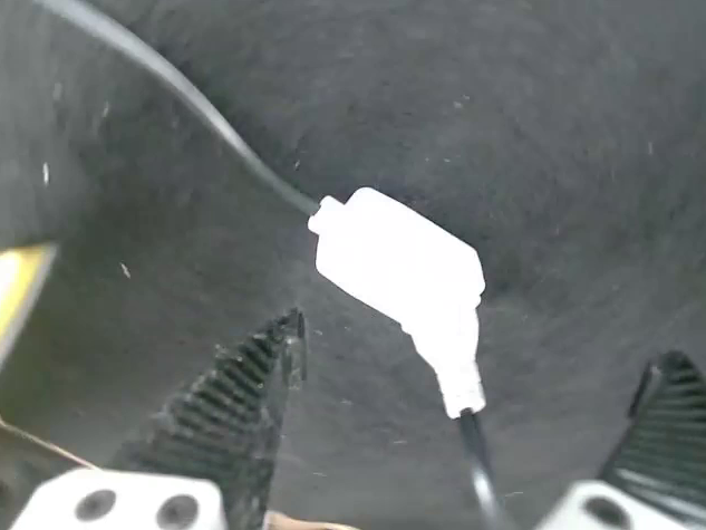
> Guess how far pixel (650, 39) is from the lens. Use millimetres.
134
> Is it the case that pixel (587, 425) is closer to the camera than pixel (648, 121)?
No.
> How far back from the lens is pixel (262, 349) in millimetres?
106
> Is pixel (231, 306) nearer the camera than pixel (595, 450), or is it the reverse?
pixel (231, 306)
> What's the distance between pixel (648, 121) and pixel (600, 169) in millimetres?
18
